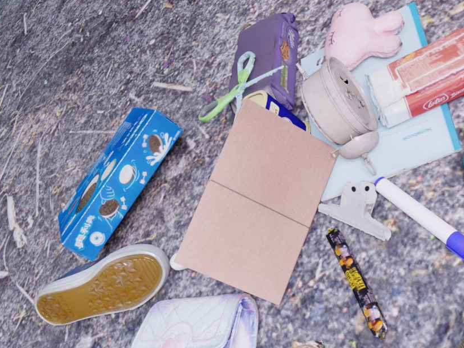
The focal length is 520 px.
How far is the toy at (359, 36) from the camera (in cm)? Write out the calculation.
Edges: (324, 43), (402, 43)
Physical size ~ 10.4 cm
Size in the image = 402 - 324 = 78 px
Depth = focal length * physical size / size in the image = 520 * 10.4 / 78 = 69.3 cm
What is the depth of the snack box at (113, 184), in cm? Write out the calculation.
Edges: (161, 114), (68, 249)
Physical size ~ 26.2 cm
Size in the image = sqrt((161 - 68)**2 + (249 - 114)**2) = 164 px
Depth = focal length * physical size / size in the image = 520 * 26.2 / 164 = 83.1 cm
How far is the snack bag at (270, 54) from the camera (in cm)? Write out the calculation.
Edges: (288, 12), (288, 110)
Physical size ~ 14.8 cm
Size in the image = 110 - 12 = 98 px
Depth = focal length * physical size / size in the image = 520 * 14.8 / 98 = 78.5 cm
